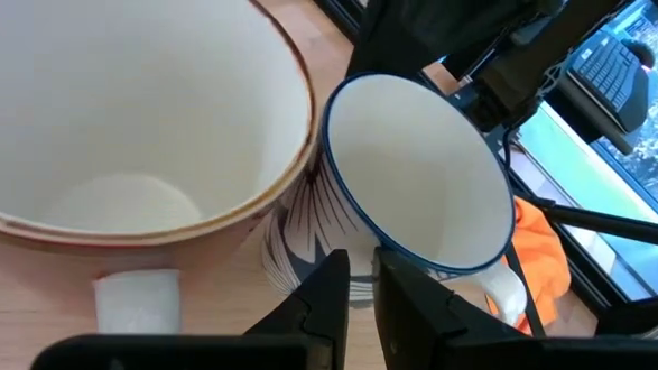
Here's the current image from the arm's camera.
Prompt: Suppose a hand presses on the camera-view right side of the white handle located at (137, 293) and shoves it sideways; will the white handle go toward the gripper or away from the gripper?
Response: away from the gripper

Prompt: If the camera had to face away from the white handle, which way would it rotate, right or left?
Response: right

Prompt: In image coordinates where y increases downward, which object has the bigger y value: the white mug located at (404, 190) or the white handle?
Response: the white handle

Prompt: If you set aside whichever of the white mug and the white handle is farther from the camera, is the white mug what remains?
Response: no

